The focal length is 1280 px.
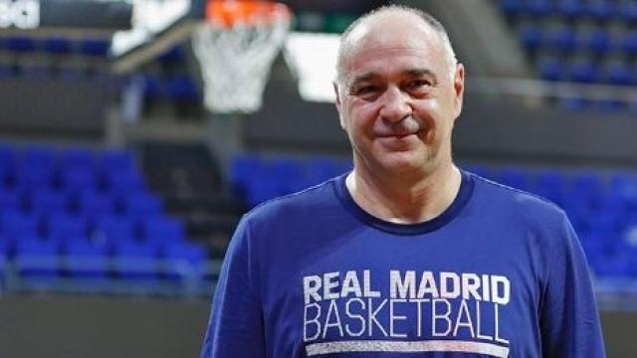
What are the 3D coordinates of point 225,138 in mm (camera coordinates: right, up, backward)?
(-967, 419, -13250)

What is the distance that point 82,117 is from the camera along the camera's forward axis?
13141 millimetres

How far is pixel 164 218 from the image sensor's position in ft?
36.1

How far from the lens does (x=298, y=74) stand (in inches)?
547

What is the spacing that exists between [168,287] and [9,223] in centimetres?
185

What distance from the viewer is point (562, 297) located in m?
1.91

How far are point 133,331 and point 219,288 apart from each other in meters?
3.82

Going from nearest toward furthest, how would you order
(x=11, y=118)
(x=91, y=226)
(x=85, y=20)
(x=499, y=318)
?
(x=499, y=318) → (x=85, y=20) → (x=91, y=226) → (x=11, y=118)

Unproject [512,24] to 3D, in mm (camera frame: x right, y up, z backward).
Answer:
(2331, 1864, -15359)

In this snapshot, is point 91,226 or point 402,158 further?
point 91,226

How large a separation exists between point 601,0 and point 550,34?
120cm

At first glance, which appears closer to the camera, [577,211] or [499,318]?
[499,318]

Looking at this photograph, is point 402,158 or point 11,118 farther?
point 11,118

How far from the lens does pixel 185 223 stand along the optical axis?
11.3 meters

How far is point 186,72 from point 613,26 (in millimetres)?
5549

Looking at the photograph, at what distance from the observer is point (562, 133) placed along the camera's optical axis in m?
13.9

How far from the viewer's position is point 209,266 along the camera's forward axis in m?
9.53

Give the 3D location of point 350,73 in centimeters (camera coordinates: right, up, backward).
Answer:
(5, 16, -188)

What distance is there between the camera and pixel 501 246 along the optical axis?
191 centimetres

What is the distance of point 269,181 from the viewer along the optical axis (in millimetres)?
11750

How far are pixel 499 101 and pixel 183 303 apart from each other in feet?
27.9

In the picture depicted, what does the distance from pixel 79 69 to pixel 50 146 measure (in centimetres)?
113

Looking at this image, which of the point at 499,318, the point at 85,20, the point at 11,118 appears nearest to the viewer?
the point at 499,318
